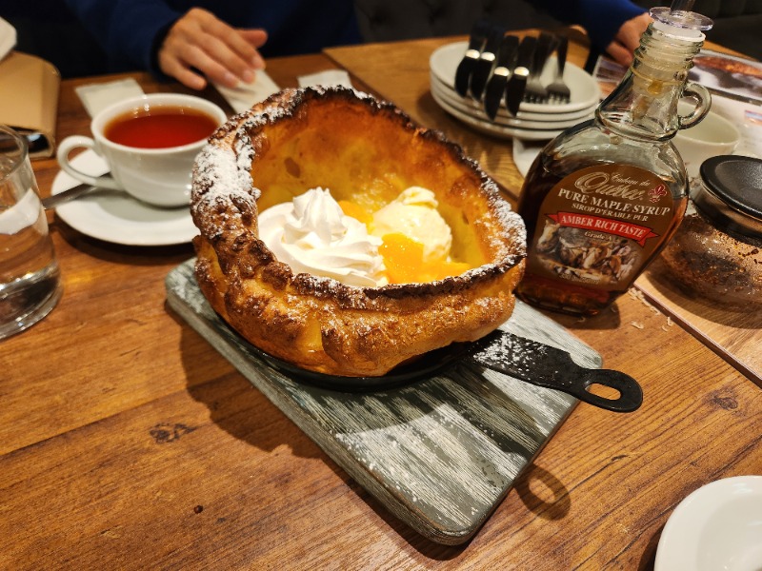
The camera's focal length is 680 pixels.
Q: Camera-wise, the cast iron skillet or the white saucer at x=571, y=78, which is closer?
A: cast iron skillet
Q: Camera-wise, the white teacup at x=142, y=160 or the fork at x=537, y=68, which is closer?
A: white teacup
Q: Set the gripper width for the white teacup at x=142, y=160: how wide is it? Report lengths in millimetres. Number only.
A: 82
